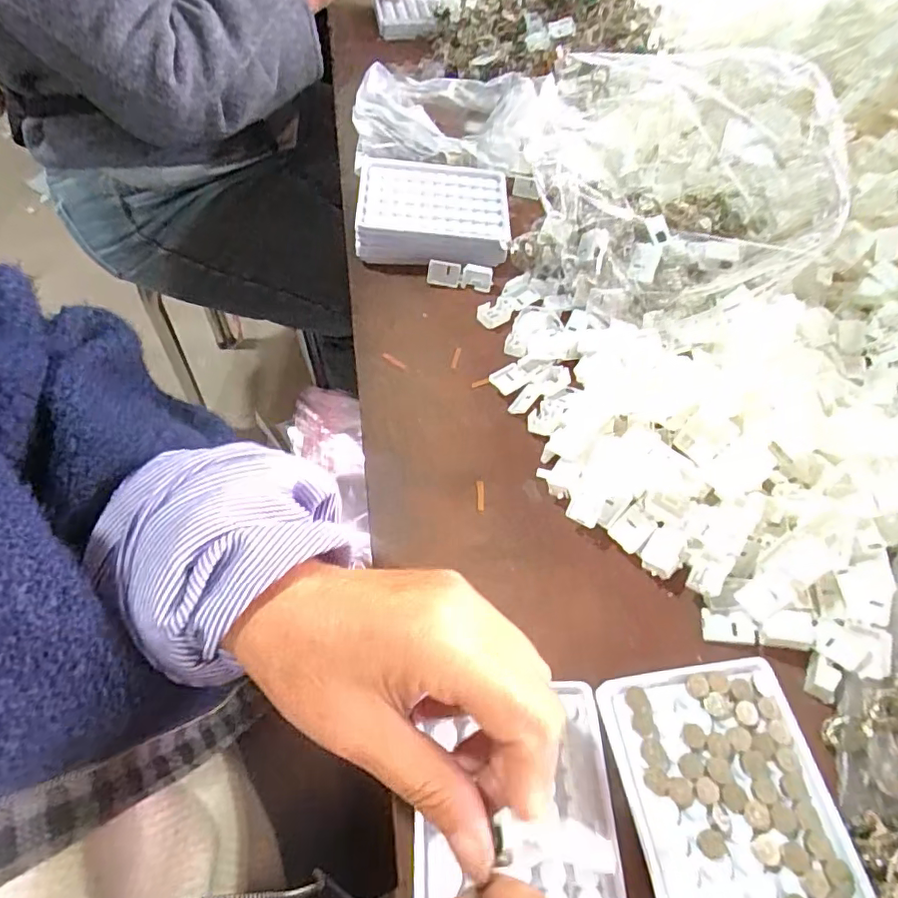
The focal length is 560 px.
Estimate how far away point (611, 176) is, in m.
0.489
